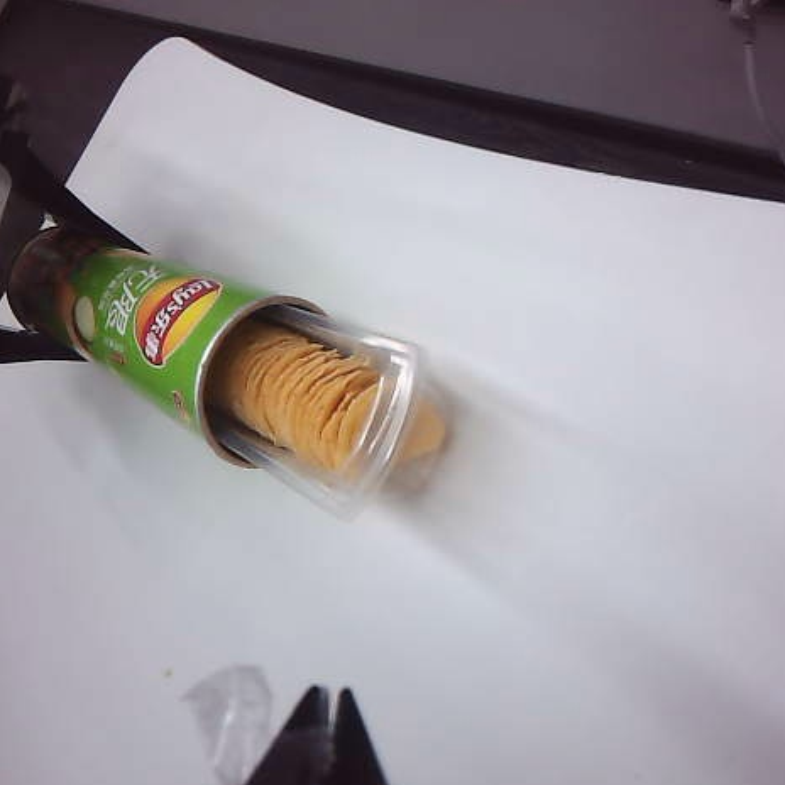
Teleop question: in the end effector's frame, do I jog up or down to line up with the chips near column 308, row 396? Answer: down
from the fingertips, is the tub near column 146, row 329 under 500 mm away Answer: yes
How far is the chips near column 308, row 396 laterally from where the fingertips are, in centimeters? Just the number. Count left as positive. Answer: 2.7
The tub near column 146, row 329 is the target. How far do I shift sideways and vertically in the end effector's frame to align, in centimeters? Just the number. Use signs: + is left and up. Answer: [9.9, -5.7]
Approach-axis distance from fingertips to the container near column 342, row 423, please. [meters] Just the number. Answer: 0.156
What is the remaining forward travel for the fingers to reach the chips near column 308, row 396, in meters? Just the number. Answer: 0.168
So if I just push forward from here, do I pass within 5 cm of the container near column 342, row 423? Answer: no
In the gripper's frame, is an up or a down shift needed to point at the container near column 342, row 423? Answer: down
